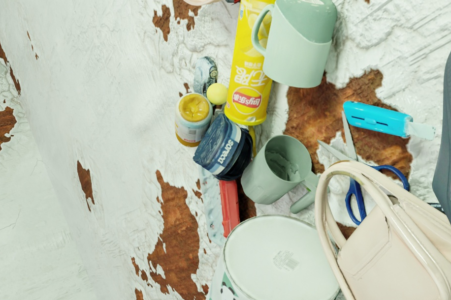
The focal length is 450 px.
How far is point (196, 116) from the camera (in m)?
0.855
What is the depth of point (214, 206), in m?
0.921
